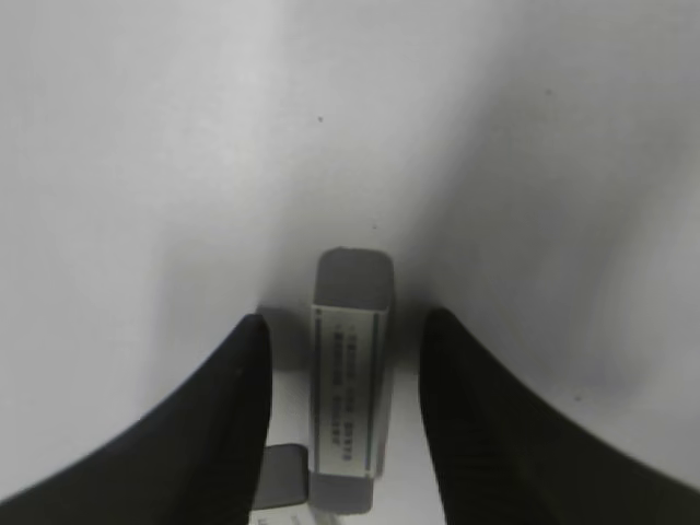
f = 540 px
(1) Tell me the distance between the camera and the spot at (555, 464). Report lengths in cm. A rough figure will do. Answer in JSON.
Solution: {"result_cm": 7}
(2) Please determine how far apart the spot at (453, 411) and the spot at (426, 351) are. Report lengths in cm. A rough figure will do. Answer in JSON.
Solution: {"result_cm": 2}
(3) 9.1 cm: is the spot at (164, 330) farther than that from the camera? Answer in JSON.
Solution: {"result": true}
(4) The spot at (453, 411) vs the spot at (528, 335): is the first one farther from the camera? Answer in JSON.
Solution: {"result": false}
(5) What's the camera's distance to the spot at (426, 351) (cm)? A rough figure will do. Answer in JSON.
Solution: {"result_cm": 11}
(6) Estimate how far from the lens the spot at (154, 175) is. Report lengths in cm. A rough figure will do. Answer in JSON.
Solution: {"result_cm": 11}
(7) Based on this photo, what's the distance between the spot at (266, 189) and the spot at (154, 175) (cm)? A rough figure will do. Answer in JSON.
Solution: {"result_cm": 2}
(8) Camera distance of the spot at (266, 189) (cm)? A rough figure will do. Answer in JSON.
Solution: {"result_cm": 11}
